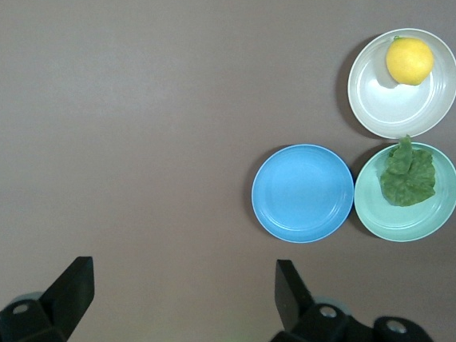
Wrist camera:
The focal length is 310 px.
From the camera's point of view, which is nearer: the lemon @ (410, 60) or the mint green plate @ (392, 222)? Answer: The lemon is closest.
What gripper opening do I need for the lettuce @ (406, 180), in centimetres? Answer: I'd put it at 9.0cm.
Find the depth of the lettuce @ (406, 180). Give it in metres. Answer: Depth: 0.595m.
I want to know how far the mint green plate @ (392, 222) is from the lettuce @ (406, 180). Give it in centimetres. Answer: It comes to 9.1cm.
